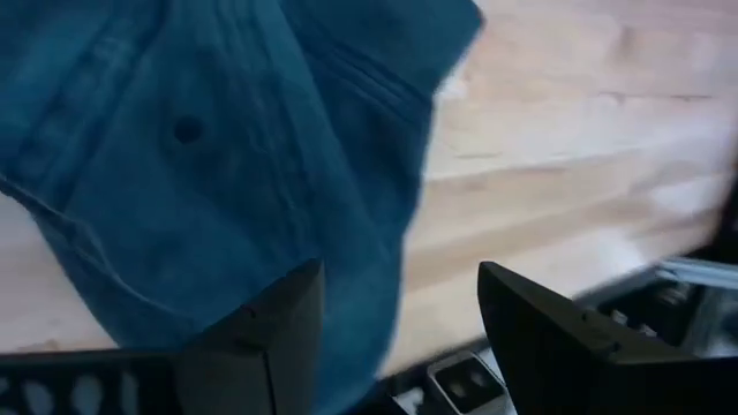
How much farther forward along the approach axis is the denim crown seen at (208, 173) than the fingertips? About 6.4 centimeters.
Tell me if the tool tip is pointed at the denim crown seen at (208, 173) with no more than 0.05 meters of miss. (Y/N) N.
